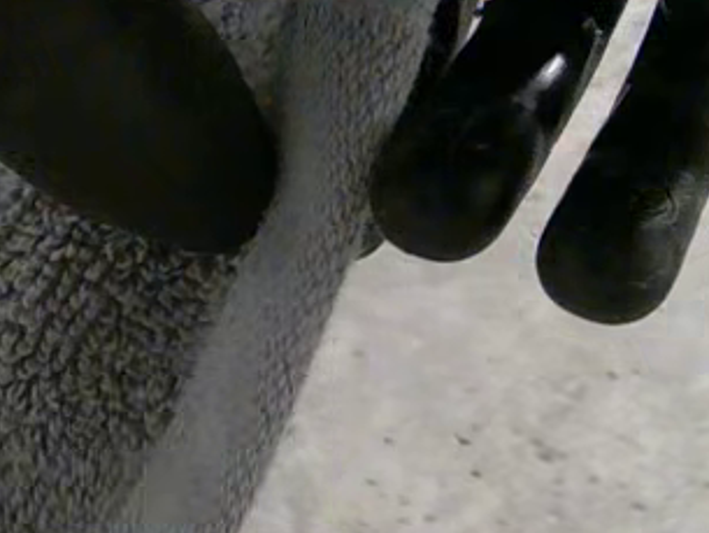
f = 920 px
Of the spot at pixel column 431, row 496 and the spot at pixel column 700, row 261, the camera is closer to the spot at pixel column 431, row 496.
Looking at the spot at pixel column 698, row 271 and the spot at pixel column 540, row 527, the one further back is the spot at pixel column 698, row 271.
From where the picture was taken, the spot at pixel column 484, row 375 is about 56 centimetres away.
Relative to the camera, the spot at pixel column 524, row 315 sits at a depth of 59 centimetres.
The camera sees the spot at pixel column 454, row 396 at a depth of 56 centimetres.
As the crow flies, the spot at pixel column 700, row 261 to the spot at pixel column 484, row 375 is 18 centimetres.
